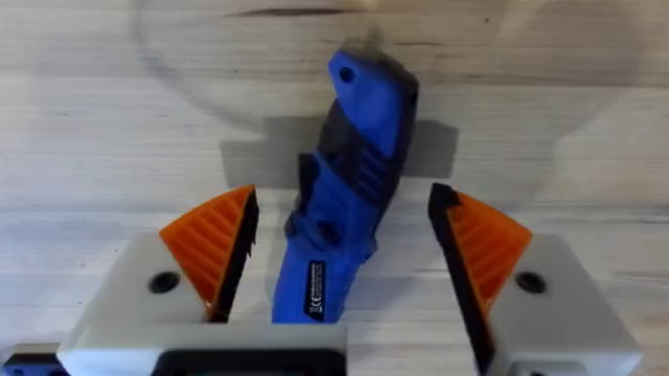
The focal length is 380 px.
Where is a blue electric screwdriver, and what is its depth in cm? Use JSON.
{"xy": [350, 168], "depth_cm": 18.7}
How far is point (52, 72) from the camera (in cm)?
19.6
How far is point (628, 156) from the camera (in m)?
0.227
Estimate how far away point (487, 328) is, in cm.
9.7
